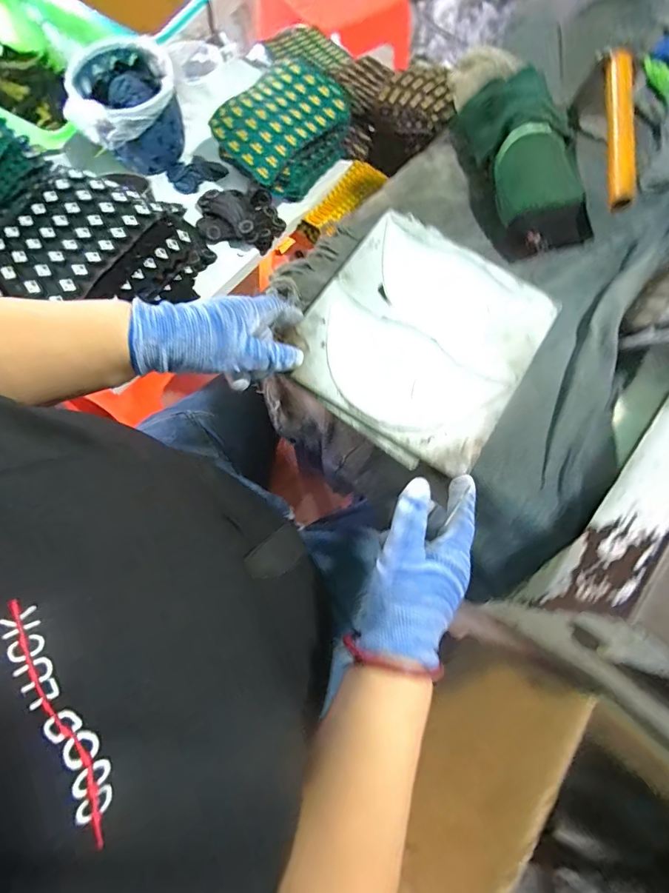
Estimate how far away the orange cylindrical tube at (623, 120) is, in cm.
46.1
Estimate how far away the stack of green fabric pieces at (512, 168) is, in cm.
47.9
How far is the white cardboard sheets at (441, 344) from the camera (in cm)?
40.8
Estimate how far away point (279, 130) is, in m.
0.697
